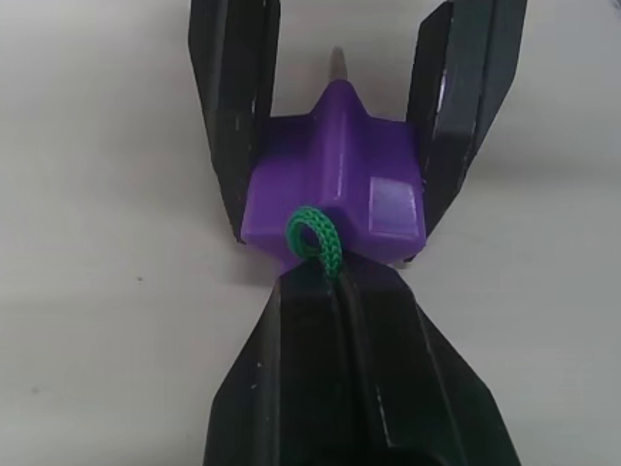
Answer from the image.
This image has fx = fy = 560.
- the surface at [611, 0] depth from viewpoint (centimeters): 18
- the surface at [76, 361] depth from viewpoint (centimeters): 10
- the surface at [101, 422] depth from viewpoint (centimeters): 10
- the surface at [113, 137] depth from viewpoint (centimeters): 13
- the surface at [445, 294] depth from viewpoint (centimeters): 11
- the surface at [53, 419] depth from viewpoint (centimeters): 9
